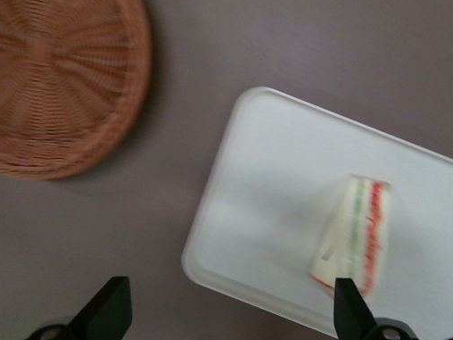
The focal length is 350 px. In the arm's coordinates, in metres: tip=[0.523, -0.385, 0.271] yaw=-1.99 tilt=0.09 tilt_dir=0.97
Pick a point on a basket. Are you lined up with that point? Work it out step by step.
Basket: pixel (61, 32)
Where the gripper would land: (269, 181)
Offset right in the image ~ -0.244 m
Offset up in the image ~ 0.181 m
Image right, in the arm's axes = (cos(yaw), sin(yaw)) = (cos(-1.99), sin(-1.99)) = (-0.407, -0.913)
Image up, in the arm's axes = (-sin(yaw), cos(yaw)) = (0.913, -0.407)
Move = offset right * image right + offset up * image up = -0.244 * (-0.407, -0.913) + 0.181 * (0.913, -0.407) = (0.265, 0.149) m
New position = tip + move = (0.523, -0.385) + (0.265, 0.149) = (0.788, -0.236) m
Distance to move = sqrt(0.265**2 + 0.149**2) = 0.304 m
Lined up (within 0.02 m)? 0.304 >= 0.02, so no
